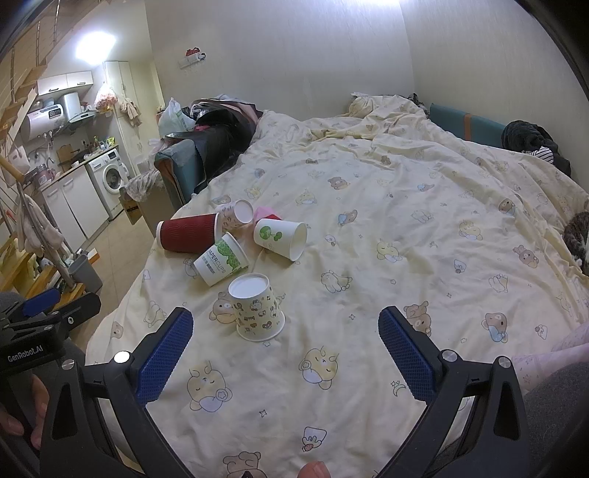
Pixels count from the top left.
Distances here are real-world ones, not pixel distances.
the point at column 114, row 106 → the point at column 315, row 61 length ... 262.1 centimeters.
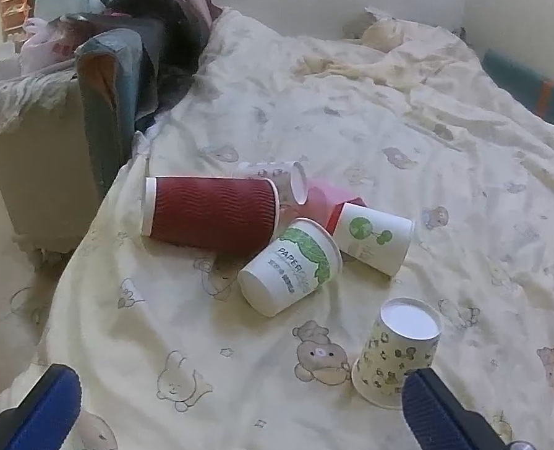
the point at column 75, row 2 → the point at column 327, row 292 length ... 115.3 centimeters.
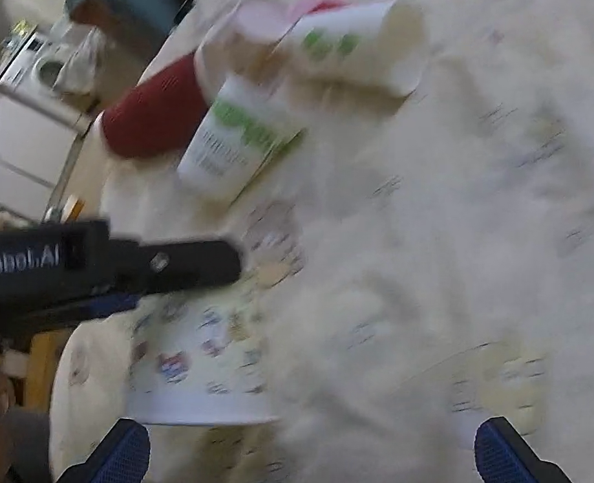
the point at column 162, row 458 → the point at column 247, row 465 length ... 5.9 centimeters.
